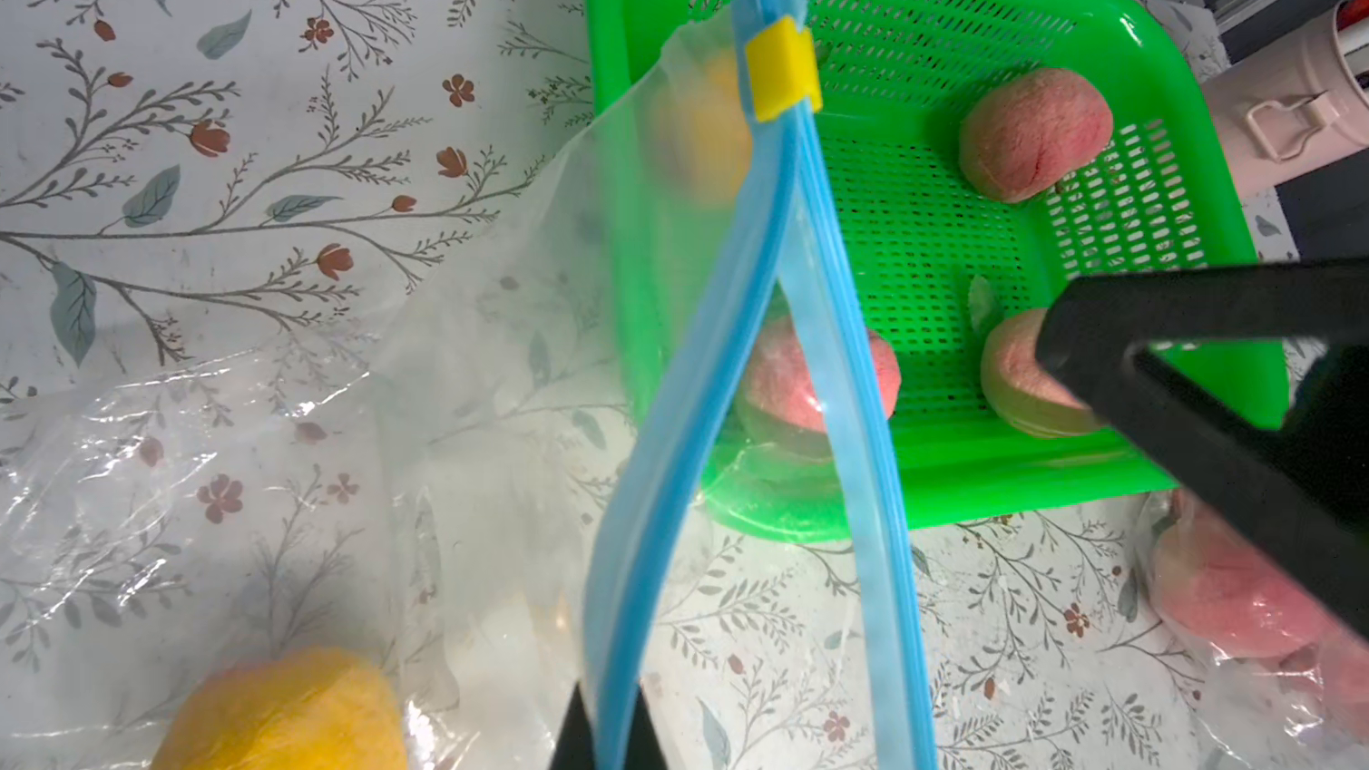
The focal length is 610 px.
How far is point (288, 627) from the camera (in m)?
0.244
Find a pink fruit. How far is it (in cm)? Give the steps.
Pixel: (1041, 125)
Endpoints: (1003, 85), (1059, 178)
Size in pixels = sqrt((1059 - 1003)**2 + (178 - 85)**2) = 109 px
True size ~ 6.1 cm
Distance from the camera = focal length * true size / size in pixels = 610 * 6.1 / 109 = 34.1 cm
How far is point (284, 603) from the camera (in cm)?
24.5
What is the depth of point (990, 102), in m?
0.370
